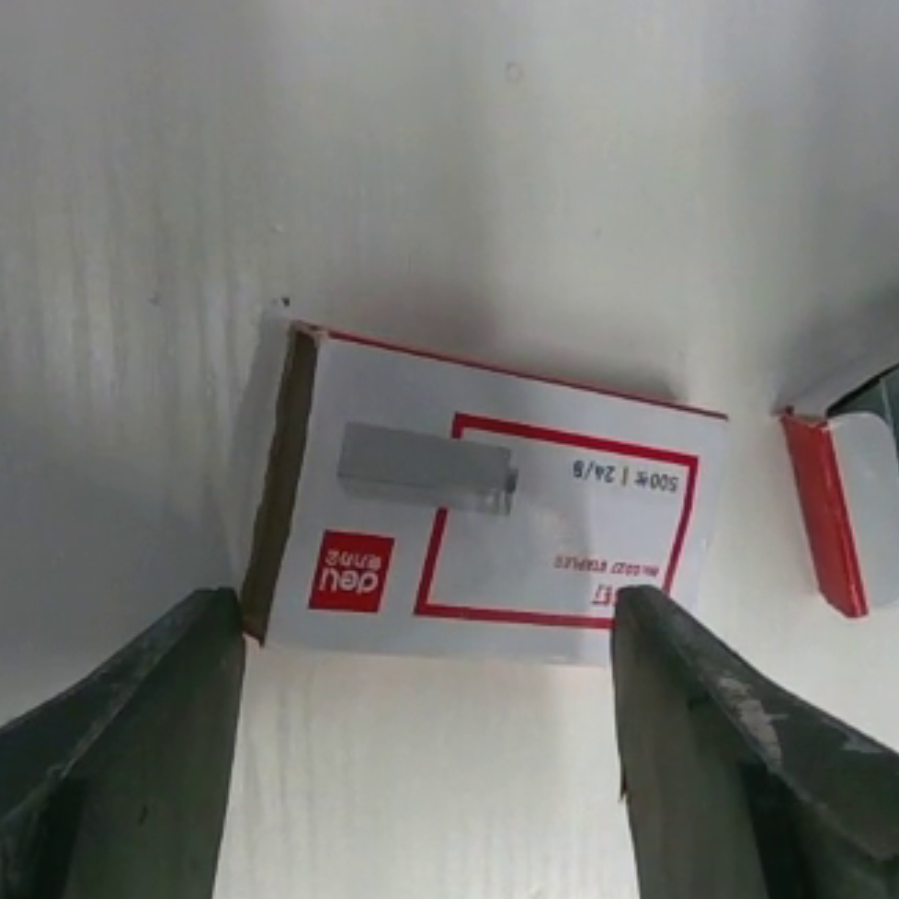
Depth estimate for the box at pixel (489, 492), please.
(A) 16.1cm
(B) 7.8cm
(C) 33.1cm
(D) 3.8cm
(A) 16.1cm
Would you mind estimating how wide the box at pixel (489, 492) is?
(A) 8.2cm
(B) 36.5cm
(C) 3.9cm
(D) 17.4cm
(C) 3.9cm
